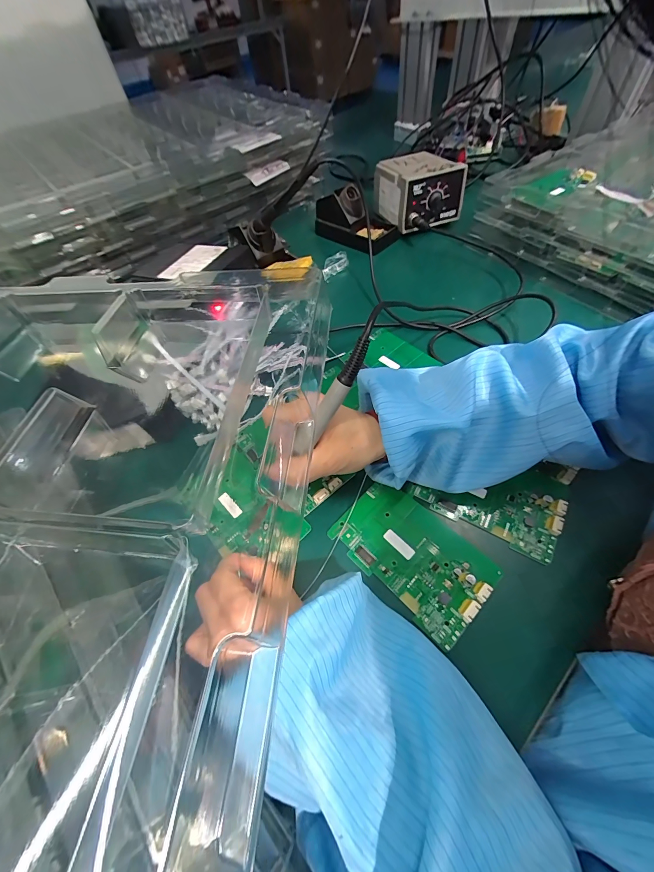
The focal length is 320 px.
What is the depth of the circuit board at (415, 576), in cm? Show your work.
Edge pixels: (358, 501), (477, 616)
Real size ≈ 14.7 cm
Size in pixels = sqrt((477 - 358)^2 + (616 - 501)^2) = 165 px
Depth = focal length * real size / size in pixels = 320 * 14.7 / 165 = 28.5 cm
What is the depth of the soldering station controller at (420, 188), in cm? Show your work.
Edge pixels: (373, 191), (464, 191)
Real size ≈ 16.7 cm
Size in pixels = 464 - 373 = 91 px
Depth = focal length * real size / size in pixels = 320 * 16.7 / 91 = 58.7 cm
